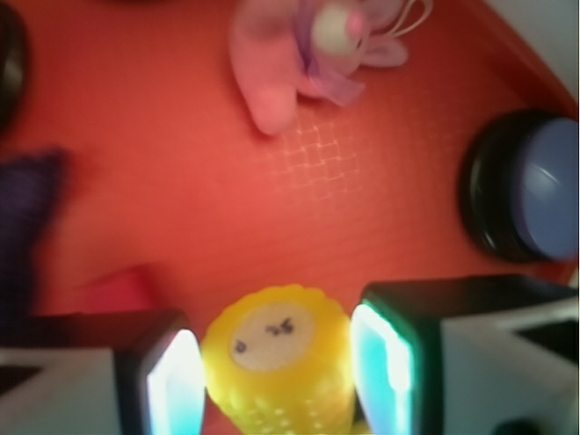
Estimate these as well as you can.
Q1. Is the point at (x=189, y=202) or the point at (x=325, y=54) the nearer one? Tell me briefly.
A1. The point at (x=325, y=54) is closest.

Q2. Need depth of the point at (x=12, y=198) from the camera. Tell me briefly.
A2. Its depth is about 0.124m.

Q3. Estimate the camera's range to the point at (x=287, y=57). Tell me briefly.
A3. 0.113m, roughly.

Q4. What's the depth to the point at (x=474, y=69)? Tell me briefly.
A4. 0.145m, roughly.

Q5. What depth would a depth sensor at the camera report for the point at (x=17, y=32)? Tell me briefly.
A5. Approximately 0.115m.

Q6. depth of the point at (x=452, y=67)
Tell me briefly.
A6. 0.144m from the camera.

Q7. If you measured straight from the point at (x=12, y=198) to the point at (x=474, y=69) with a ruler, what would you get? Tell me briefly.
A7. Around 0.232m.

